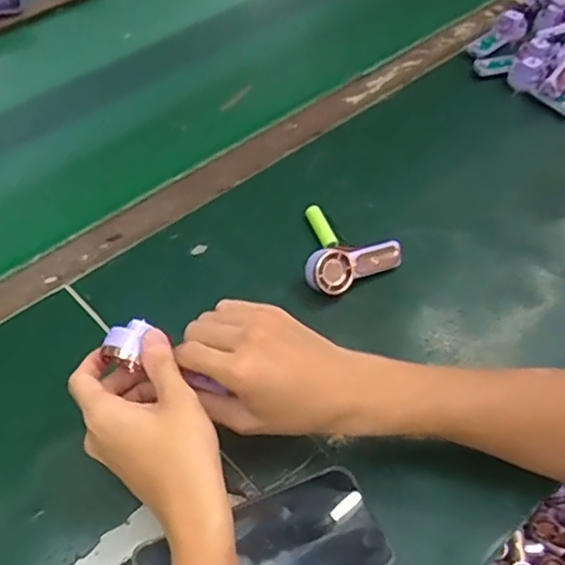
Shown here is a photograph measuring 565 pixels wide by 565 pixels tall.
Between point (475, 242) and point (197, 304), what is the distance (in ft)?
0.92

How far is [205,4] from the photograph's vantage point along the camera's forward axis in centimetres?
103.8

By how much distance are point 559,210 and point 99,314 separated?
47.0cm

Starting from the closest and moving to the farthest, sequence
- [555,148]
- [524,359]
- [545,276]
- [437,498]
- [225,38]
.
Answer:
[437,498] < [524,359] < [545,276] < [555,148] < [225,38]

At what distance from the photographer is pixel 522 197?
2.192ft

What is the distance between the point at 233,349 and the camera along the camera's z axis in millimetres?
389

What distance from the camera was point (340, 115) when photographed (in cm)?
75.8

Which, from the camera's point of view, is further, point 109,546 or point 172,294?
point 172,294

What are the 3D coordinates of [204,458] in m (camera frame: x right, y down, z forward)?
(-0.046, 0.104, 0.354)

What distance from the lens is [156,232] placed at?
0.59 metres

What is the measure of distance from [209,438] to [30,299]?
0.866 feet

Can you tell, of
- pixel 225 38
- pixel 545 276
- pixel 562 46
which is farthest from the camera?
pixel 225 38

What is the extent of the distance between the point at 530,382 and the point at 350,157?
0.34m

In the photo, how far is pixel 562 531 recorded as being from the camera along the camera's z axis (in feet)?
3.25

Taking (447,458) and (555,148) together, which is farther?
(555,148)

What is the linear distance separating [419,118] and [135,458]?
0.53 m

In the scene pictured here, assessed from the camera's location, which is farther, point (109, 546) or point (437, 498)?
point (437, 498)

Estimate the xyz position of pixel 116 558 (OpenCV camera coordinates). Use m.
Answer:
(-0.115, 0.191, 0.404)

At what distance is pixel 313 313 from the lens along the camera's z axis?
1.840 feet

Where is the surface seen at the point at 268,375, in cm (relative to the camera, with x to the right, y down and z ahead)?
(-1.0, 5.8, 38.0)

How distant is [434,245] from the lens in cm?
62.8

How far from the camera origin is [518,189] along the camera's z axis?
67.4 centimetres

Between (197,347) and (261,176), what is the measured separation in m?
0.30
